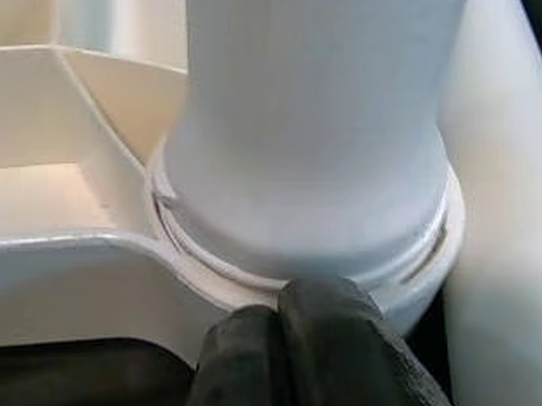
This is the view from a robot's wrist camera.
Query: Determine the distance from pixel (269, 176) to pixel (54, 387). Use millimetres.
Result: About 48 millimetres.
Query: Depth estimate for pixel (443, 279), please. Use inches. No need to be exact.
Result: About 4 inches.
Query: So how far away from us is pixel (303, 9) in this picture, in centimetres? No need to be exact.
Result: About 7 centimetres.
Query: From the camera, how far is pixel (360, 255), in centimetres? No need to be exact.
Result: About 10 centimetres.
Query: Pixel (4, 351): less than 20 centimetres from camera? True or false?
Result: True.
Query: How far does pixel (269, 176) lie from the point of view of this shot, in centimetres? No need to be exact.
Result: About 9 centimetres.
